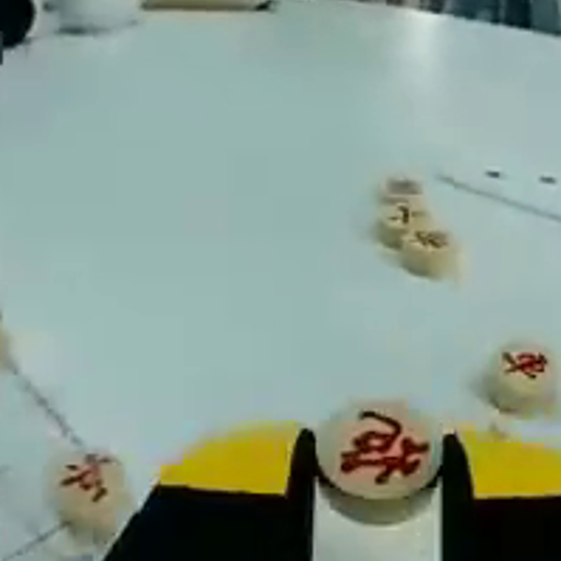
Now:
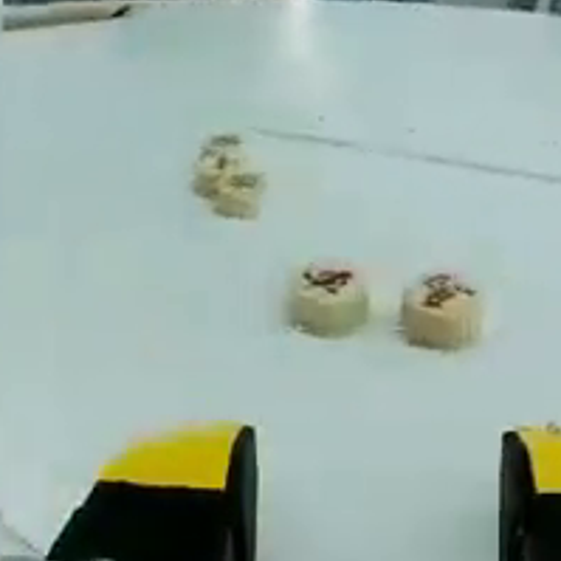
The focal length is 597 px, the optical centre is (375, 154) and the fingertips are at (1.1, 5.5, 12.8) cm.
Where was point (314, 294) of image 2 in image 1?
[515, 379]
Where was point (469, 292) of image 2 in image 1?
out of view
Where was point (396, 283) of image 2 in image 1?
out of view
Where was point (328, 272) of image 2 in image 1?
[527, 355]
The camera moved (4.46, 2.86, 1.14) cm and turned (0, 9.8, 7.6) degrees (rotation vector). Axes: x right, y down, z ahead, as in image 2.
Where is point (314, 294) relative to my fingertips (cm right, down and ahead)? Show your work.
In image 1: (515, 379)
Lens distortion: too large to triangulate
Depth by eye ≈ 18.4 cm
Right of the camera = (x - centre x) · depth / focal length = (314 - 375) · 18.4 / 597 = -1.9 cm
Down from the camera = (y - centre y) · depth / focal length = (294 - 154) · 18.4 / 597 = 4.3 cm
From the fingertips = (right, down, depth) - fingertips = (-1.9, 4.3, 18.4) - (1.1, 5.5, 12.8) = (-3.0, -1.2, 5.6) cm
Between the fingers? no
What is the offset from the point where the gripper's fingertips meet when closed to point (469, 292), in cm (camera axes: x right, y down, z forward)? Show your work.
In image 1: out of view, so can't triangulate
Depth by eye ≈ 18.4 cm
Right of the camera ≈ 3.0 cm
Down from the camera ≈ 4.4 cm
From the fingertips = (right, down, depth) - fingertips = (3.0, 4.4, 18.4) - (1.1, 5.5, 12.8) = (1.9, -1.1, 5.6) cm
Between the fingers? no
